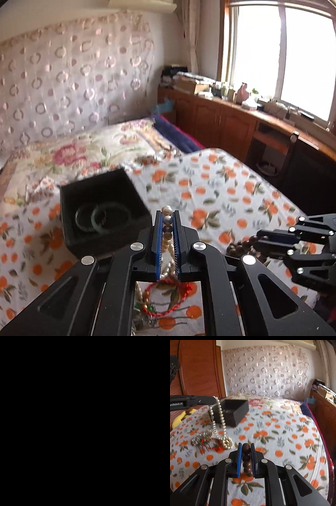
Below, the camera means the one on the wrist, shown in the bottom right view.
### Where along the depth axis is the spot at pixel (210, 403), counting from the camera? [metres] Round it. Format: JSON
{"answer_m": 0.14}

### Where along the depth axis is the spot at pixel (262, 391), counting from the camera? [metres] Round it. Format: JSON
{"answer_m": 2.01}

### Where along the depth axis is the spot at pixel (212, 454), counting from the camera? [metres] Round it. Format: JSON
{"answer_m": 0.18}

